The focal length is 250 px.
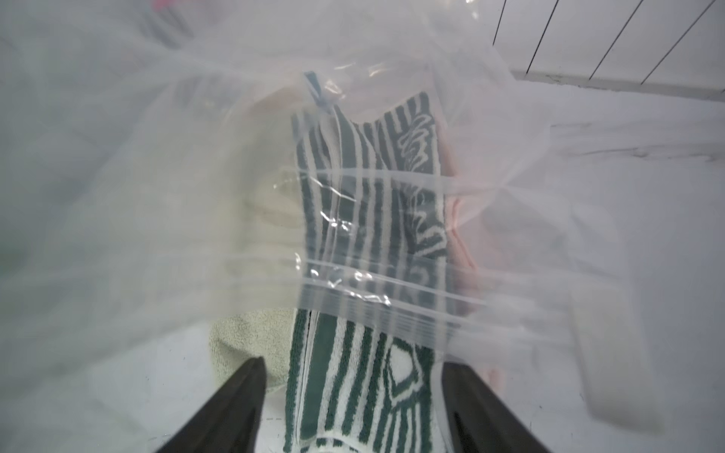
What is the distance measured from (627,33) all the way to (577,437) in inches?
15.77

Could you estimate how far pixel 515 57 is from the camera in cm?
35.6

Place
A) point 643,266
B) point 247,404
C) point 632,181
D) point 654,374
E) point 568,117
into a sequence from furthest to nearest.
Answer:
1. point 568,117
2. point 632,181
3. point 643,266
4. point 654,374
5. point 247,404

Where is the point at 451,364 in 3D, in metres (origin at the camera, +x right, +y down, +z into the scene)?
(0.034, 0.045, 0.089)

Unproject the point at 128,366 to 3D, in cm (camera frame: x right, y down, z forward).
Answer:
(-28.0, 16.4, 31.8)

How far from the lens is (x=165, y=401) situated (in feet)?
0.956

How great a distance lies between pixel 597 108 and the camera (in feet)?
1.130

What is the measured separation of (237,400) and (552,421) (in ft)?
0.909

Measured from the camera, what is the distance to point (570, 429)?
216 millimetres

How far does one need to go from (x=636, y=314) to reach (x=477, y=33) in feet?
1.190

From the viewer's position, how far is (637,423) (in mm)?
210

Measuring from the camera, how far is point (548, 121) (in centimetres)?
34.6

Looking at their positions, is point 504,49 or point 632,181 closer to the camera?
point 632,181

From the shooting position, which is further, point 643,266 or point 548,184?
point 548,184

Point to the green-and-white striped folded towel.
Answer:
[345,372]

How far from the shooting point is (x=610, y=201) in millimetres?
286

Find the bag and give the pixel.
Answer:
(392,283)

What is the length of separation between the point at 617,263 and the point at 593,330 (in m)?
0.073

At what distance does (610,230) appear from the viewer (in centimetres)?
27.4
